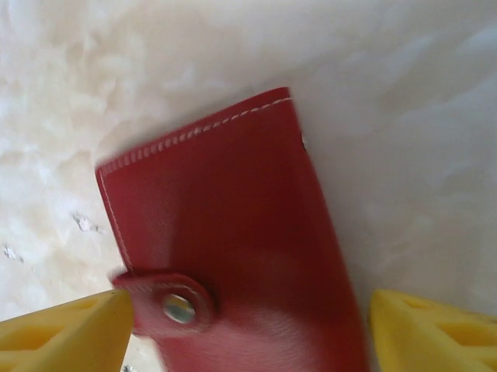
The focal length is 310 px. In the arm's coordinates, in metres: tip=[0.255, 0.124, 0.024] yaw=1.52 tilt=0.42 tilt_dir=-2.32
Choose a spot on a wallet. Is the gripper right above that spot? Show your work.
Wallet: at (235, 279)
Going straight down, the gripper lands at: (252, 301)
Offset right in the image ≈ -0.005 m
Offset up in the image ≈ 0.007 m
Image right, in the arm's axes = (cos(yaw), sin(yaw)) = (cos(1.52), sin(1.52)) = (0.051, 0.999)
Image up, in the arm's axes = (-sin(yaw), cos(yaw)) = (-0.999, 0.051)
Move = offset right × image right + offset up × image up = -0.005 × (0.051, 0.999) + 0.007 × (-0.999, 0.051) = (-0.007, -0.005) m
New position = tip + move = (0.255, 0.124) + (-0.007, -0.005) = (0.248, 0.119) m
Distance to move = √((-0.007)² + (-0.005)²) = 0.009 m
Lined up (within 0.02 m)? 0.009 < 0.02, so yes
